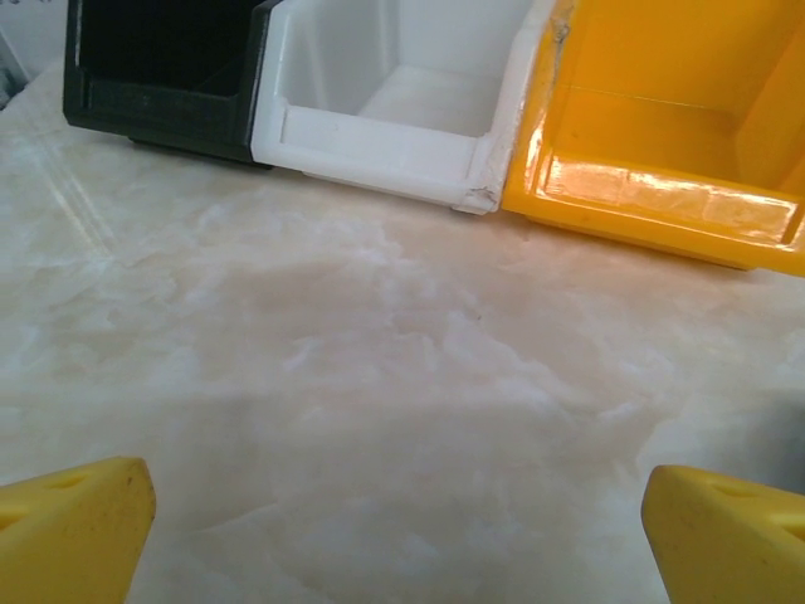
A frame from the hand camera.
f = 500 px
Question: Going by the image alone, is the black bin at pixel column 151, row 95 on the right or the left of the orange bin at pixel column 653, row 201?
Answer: Left.

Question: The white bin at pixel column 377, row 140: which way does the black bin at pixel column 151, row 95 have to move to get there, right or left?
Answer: Right.

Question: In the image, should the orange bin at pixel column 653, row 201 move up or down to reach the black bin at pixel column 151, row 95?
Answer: Up.

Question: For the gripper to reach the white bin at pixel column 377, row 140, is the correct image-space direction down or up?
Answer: Up.

